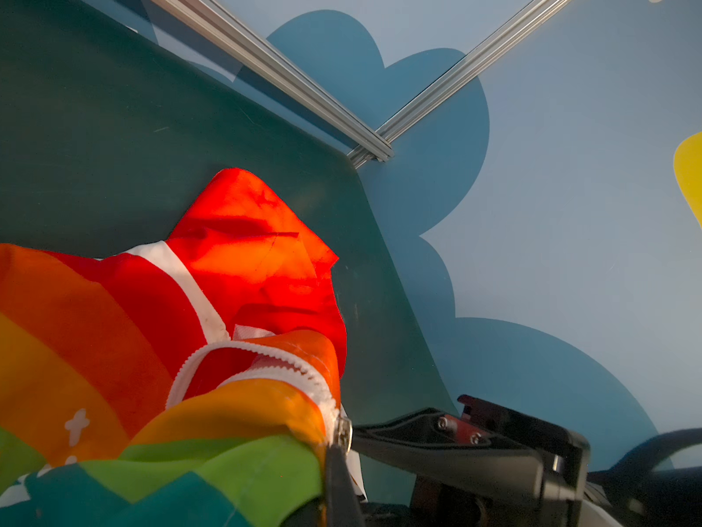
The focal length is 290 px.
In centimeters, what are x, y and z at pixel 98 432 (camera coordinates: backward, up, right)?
(-14.7, -9.0, -14.5)

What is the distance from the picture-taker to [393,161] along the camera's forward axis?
0.74 metres

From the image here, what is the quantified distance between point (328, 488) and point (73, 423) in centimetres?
16.6

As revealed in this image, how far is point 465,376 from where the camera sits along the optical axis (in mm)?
700

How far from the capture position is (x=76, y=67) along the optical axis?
0.815 ft

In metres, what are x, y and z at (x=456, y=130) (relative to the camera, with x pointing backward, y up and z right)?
(-0.684, 0.263, 0.222)

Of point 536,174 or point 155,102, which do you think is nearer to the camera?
point 155,102

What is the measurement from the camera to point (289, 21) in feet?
1.29

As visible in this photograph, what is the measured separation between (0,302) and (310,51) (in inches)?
17.87

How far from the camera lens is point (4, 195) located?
0.565 feet

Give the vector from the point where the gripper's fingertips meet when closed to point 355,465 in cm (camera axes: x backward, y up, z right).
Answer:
(-17.9, -12.1, 1.5)

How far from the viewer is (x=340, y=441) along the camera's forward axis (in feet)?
0.33

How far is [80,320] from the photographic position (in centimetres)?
15.5

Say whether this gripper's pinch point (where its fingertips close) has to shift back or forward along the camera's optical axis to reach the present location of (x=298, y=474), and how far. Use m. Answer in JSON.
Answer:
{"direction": "back", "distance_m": 0.019}

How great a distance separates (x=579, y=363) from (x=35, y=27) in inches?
34.84

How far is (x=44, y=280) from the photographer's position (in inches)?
5.85

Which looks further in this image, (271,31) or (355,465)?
(271,31)

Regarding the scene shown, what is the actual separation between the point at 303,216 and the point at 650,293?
0.62 meters

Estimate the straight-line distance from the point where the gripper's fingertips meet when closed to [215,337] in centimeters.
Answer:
15.4

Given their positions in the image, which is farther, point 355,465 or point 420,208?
point 420,208

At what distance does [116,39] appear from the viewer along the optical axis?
0.30 m

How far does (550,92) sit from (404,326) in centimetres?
49.3

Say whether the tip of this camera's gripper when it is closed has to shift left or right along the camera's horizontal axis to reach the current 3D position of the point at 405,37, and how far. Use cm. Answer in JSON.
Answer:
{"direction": "right", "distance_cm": 9.4}

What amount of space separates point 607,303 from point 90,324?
76.6 centimetres

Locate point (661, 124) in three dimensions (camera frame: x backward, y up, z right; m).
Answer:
(-0.563, 0.210, 0.504)

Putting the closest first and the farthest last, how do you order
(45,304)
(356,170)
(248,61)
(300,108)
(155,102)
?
1. (45,304)
2. (155,102)
3. (248,61)
4. (300,108)
5. (356,170)

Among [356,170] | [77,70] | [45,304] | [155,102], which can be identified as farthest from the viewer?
[356,170]
